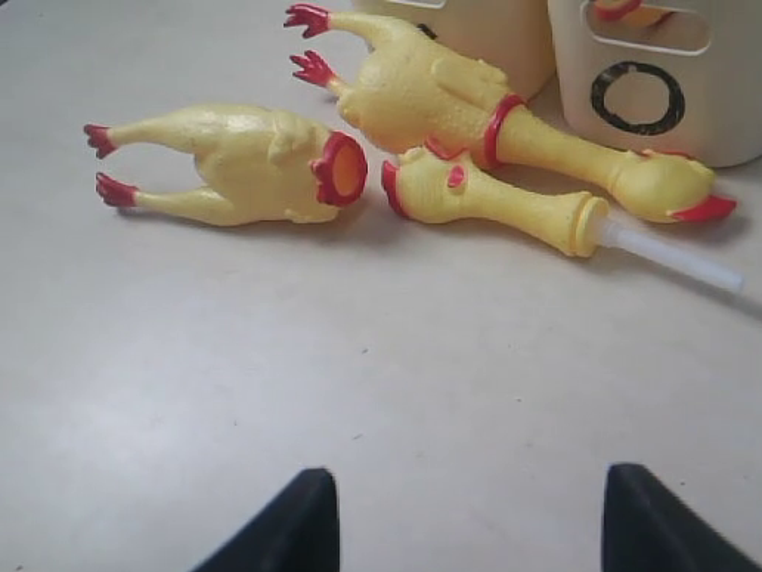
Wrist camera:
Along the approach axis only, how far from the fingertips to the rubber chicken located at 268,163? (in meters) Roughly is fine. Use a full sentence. Measured along the approach axis, the fingertips are short of the rubber chicken located at 268,163 by 0.39 m.
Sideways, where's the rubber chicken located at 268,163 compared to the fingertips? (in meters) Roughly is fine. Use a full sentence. The side offset from the fingertips to the rubber chicken located at 268,163 works out to 0.13 m left.
